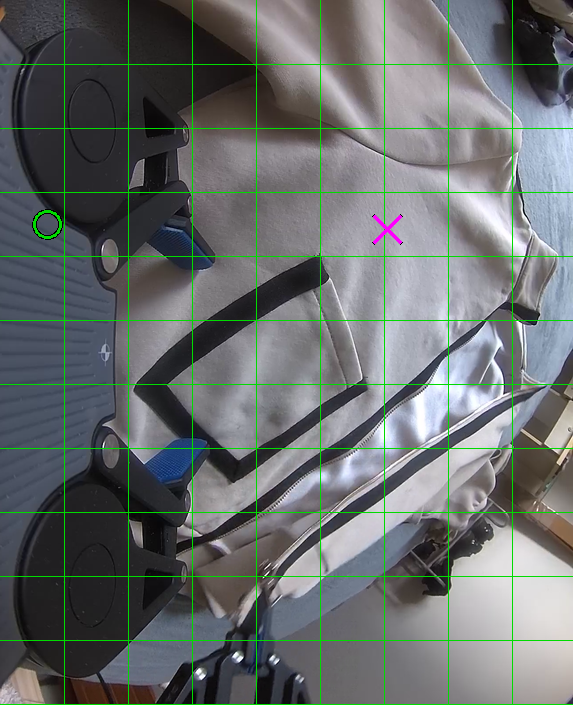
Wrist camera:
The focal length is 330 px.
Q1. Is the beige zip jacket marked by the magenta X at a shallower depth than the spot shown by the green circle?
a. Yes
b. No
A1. b. No

